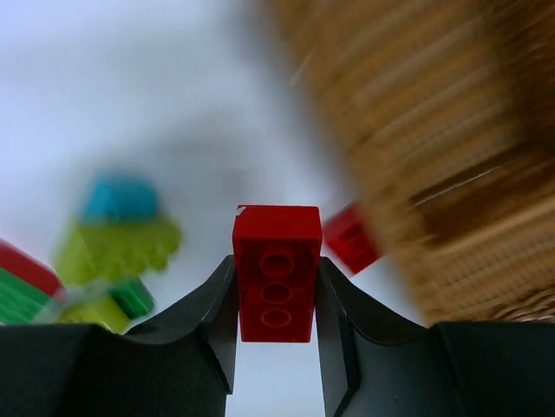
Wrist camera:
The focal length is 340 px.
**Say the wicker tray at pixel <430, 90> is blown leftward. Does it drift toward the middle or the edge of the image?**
the middle

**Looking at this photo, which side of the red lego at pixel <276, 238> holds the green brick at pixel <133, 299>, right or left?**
left

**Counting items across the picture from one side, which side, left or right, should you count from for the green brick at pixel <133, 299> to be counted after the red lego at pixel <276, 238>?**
right

